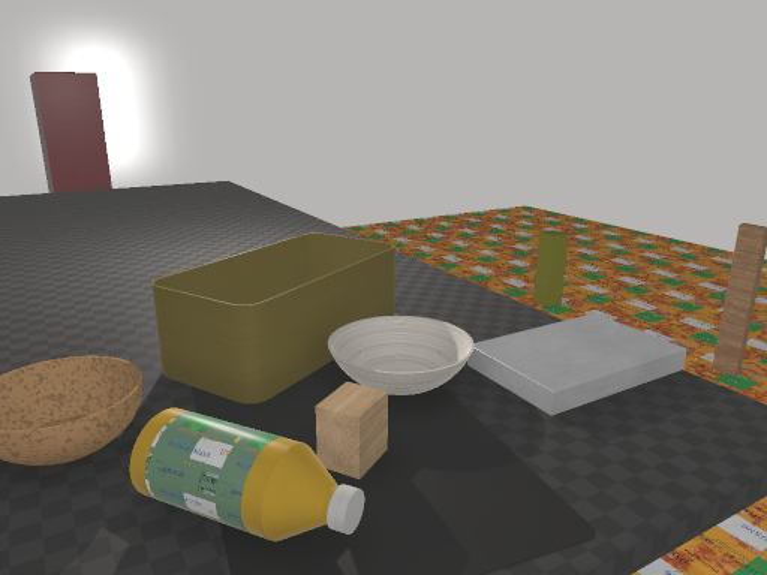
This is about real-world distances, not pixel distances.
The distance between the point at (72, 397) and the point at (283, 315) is 0.220 m.
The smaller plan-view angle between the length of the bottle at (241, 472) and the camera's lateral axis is 25 degrees.
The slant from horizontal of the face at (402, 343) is 46 degrees.
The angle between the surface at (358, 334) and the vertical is 31 degrees.
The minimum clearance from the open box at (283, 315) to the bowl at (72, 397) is 0.065 m.
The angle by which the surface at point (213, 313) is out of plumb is 0 degrees.
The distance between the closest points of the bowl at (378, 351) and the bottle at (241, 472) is 0.143 m.
